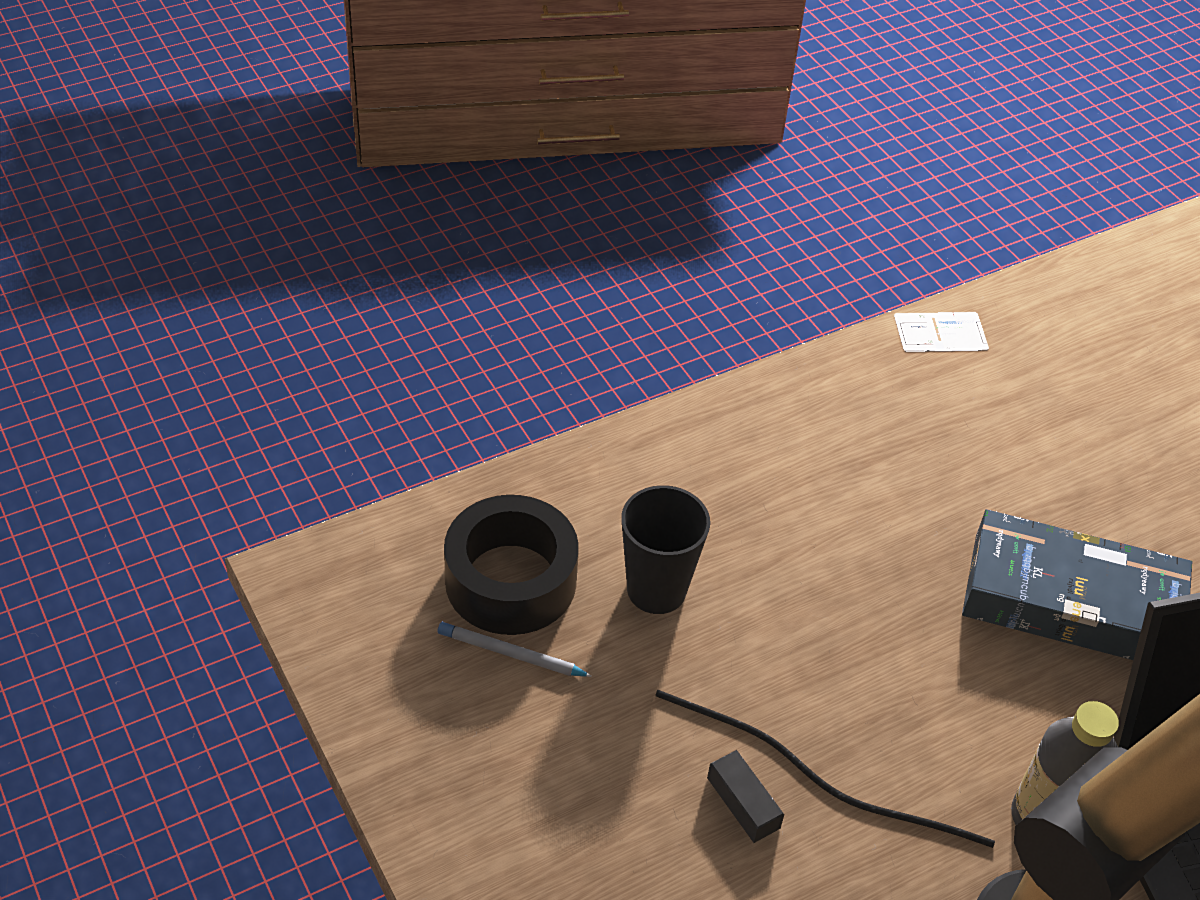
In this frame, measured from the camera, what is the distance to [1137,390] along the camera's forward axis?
159.5 cm

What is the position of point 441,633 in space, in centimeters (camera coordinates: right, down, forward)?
(-13.2, 15.2, 135.8)

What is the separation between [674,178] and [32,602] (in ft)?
4.452

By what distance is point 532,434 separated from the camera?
2549mm

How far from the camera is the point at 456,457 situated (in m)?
2.510

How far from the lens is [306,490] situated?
8.043ft

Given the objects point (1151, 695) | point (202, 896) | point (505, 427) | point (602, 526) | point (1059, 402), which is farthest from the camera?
point (505, 427)

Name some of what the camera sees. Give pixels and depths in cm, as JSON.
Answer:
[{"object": "cup", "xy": [663, 531], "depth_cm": 138.9}]

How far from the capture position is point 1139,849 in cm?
101.0

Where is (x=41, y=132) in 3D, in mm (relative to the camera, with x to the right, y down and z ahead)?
(-1016, -578, 2973)

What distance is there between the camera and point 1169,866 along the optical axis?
4.078ft

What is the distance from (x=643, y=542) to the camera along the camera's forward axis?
1.392m

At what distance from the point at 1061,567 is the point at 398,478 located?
128.9 cm

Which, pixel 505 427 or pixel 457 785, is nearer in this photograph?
pixel 457 785

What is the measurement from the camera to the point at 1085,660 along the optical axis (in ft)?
4.526

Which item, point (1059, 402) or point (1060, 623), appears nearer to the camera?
point (1060, 623)

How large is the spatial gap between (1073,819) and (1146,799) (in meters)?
0.073

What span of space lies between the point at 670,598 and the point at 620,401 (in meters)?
1.252
